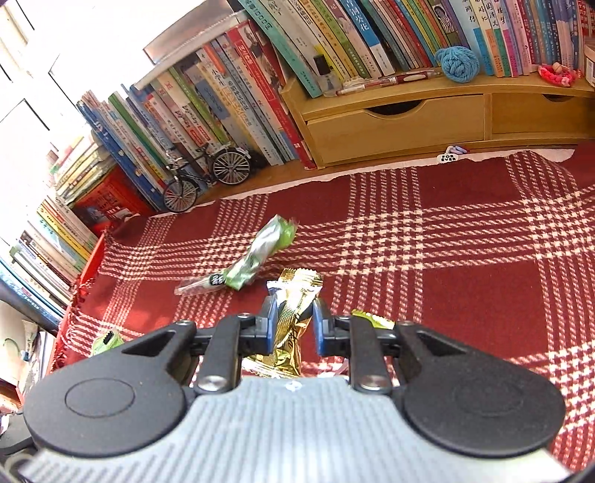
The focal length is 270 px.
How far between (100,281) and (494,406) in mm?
573

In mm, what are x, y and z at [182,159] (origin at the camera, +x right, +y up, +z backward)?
(-194, 134, -444)

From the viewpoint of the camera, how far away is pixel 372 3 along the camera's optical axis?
24.3cm

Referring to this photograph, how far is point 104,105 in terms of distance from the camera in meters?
0.343

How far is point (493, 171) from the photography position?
0.830 ft

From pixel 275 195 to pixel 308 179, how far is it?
0.052 m

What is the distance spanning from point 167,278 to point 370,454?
1.299 feet

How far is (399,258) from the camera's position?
250 mm

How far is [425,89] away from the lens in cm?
26.5

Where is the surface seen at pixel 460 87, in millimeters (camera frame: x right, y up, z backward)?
(191, 173, -244)

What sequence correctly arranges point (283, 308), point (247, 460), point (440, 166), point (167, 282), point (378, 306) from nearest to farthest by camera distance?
point (247, 460) < point (283, 308) < point (378, 306) < point (440, 166) < point (167, 282)

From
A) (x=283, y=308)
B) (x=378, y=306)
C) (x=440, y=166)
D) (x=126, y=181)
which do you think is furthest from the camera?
(x=126, y=181)

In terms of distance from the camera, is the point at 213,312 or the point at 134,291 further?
the point at 134,291

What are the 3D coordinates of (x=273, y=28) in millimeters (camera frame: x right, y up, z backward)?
(-27, 260, -276)

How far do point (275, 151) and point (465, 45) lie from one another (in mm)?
327

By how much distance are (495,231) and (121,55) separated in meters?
0.686

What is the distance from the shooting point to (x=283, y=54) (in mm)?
300

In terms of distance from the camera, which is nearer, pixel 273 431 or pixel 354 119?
pixel 273 431

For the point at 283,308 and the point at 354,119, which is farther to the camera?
the point at 354,119

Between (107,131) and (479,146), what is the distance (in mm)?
575

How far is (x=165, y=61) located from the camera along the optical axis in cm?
30.4

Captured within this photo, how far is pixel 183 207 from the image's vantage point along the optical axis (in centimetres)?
47.6

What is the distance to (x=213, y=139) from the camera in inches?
16.65
